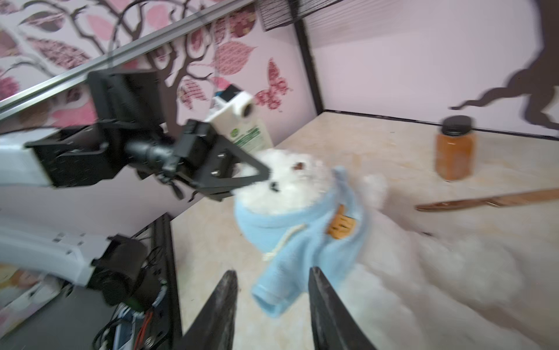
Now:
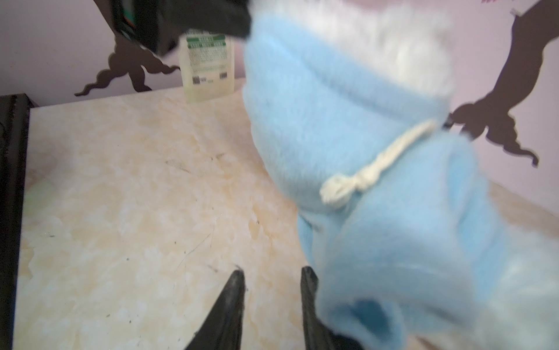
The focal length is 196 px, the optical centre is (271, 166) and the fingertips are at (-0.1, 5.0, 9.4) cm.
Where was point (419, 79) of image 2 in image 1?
[299, 200]
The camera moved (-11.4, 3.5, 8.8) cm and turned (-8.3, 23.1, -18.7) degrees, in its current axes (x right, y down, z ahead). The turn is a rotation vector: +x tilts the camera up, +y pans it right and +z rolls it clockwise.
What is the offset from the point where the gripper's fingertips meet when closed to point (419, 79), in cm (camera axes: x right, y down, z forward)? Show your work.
Same point in image 1: (299, 200)
Lens distortion: small
Without the rotation = (299, 200) rotated by (8.3, -23.1, 18.7) degrees = (212, 166)
Parallax in x = 212 - 419 = -207 px
Pixels from centre = 212 - 271 = -59 px
Depth = (focal length * move right - pixels from centre * move ahead) / parallax = (196 * (-11.4) - (-59) * 8.8) / (-207) = (-2234.4 - (-519.2)) / (-207) = -1715.2 / (-207) = 8.3 cm
Right of the camera: about 6.3 cm
Down from the camera: about -3.4 cm
Offset = (right, down, depth) - fingertips = (6.3, -3.4, 8.3) - (-0.1, 5.0, 9.4) = (6.4, -8.4, -1.1) cm
Between the fingers? no
